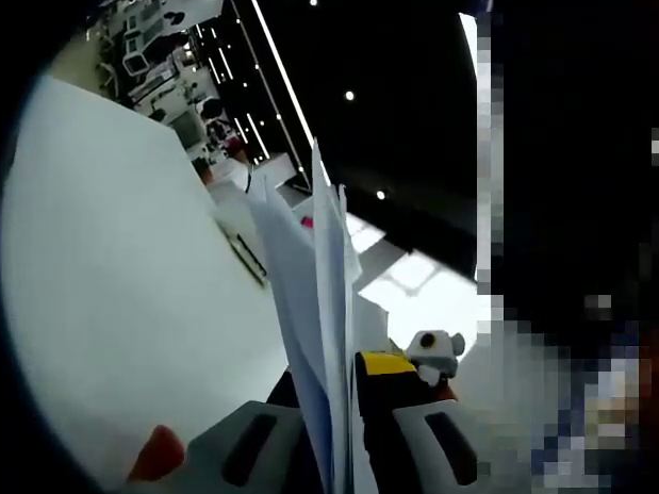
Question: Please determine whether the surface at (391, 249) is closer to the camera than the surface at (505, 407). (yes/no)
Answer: No

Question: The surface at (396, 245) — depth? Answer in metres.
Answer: 3.80 m

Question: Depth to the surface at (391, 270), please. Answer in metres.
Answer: 3.40 m

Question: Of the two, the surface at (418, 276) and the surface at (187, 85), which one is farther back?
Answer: The surface at (187, 85)

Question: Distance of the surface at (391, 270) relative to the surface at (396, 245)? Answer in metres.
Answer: 0.60 m

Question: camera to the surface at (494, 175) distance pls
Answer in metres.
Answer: 1.43 m

